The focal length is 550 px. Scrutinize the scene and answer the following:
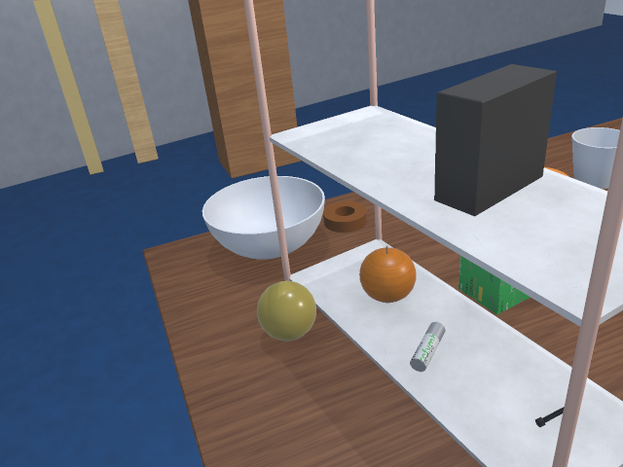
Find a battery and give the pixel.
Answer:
(427, 346)

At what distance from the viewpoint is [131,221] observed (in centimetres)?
261.8

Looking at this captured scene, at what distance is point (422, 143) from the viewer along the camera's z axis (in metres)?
0.595

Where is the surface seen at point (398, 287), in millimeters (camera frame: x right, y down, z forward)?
(104, 65, 657)

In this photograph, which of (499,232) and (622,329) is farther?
(622,329)

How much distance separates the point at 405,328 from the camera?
64.9 cm

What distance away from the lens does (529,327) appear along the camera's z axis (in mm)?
639

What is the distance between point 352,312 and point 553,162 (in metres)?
0.555

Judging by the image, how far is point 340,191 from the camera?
2686 mm

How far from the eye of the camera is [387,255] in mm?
668

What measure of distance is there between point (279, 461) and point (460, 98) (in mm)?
360

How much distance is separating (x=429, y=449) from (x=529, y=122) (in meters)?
0.307

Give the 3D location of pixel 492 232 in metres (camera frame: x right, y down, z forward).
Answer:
(0.141, -0.001, 0.430)

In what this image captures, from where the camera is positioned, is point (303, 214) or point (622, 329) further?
point (303, 214)

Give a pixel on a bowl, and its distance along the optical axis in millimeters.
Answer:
(258,215), 895 millimeters

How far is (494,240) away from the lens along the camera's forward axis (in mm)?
419

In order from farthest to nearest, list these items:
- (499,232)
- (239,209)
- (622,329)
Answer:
1. (239,209)
2. (622,329)
3. (499,232)

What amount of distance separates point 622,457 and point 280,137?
0.469 m

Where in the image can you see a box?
[492,136]

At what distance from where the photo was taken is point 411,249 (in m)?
0.803
